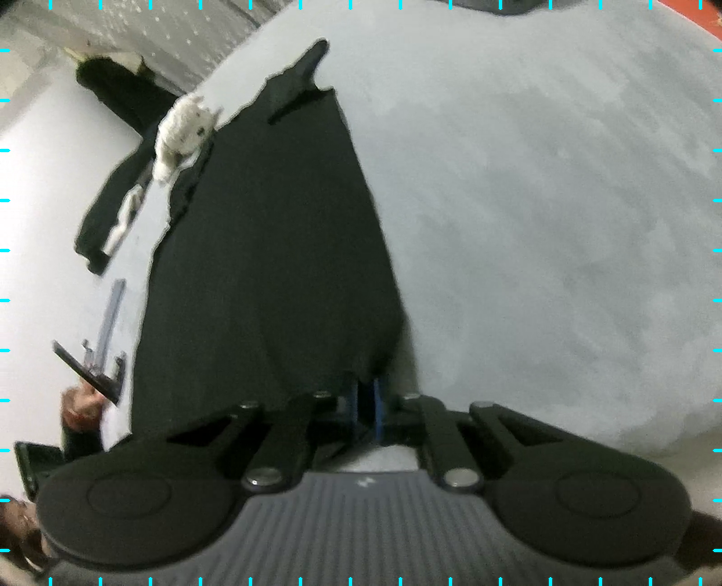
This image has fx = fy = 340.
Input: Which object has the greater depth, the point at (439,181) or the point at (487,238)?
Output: point at (439,181)
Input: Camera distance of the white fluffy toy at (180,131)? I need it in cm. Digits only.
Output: 62.2
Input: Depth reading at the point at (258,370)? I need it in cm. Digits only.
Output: 25.6
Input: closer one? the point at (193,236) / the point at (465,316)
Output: point at (465,316)
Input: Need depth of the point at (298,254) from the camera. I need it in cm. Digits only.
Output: 27.5
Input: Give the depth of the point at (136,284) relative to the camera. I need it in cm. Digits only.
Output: 58.8
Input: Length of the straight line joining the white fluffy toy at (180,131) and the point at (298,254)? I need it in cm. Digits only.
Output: 61.7
